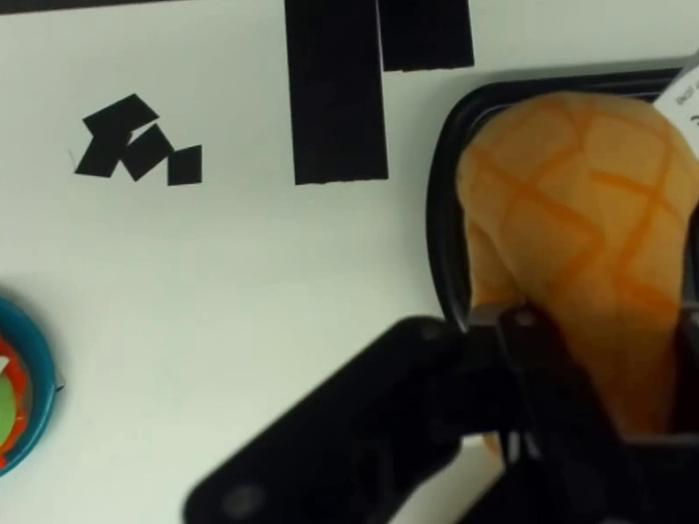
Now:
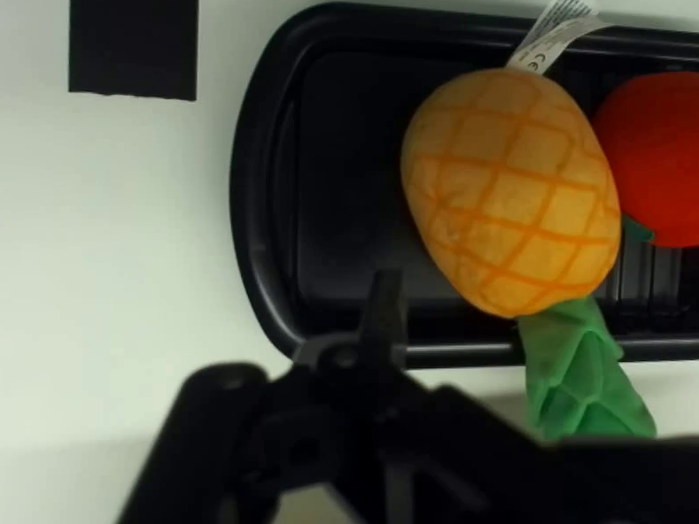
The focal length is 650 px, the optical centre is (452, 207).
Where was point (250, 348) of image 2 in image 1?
hidden
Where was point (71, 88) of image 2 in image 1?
[297, 181]
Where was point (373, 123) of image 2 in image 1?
hidden
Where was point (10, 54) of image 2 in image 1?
[253, 162]
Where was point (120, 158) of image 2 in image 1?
[336, 231]
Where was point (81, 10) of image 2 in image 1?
[300, 121]
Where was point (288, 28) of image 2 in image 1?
[457, 110]
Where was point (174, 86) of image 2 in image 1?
[371, 169]
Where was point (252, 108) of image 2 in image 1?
[438, 176]
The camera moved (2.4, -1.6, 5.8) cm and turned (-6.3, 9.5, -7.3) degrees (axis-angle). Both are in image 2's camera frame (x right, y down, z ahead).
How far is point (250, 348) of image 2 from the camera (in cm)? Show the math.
Match in image 1: hidden, so can't triangulate
Estimated depth ≈ 30.3 cm
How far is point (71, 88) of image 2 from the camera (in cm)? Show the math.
Match in image 1: (297, 181)
Lens distortion: small
Corrected for the turn = (297, 181) rotated by (6.3, -9.5, 7.3) degrees = (184, 77)
Shift in x = 184 - 71 = 113 px
Pixels from centre = 184 - 452 = -268 px
Depth = (focal length * move right - pixels from centre * move ahead) / shift = (650 * 2.4 - (-268) * 5.8) / 113 = (1560 - (-1554.4)) / 113 = 3114.4 / 113 = 27.6 cm
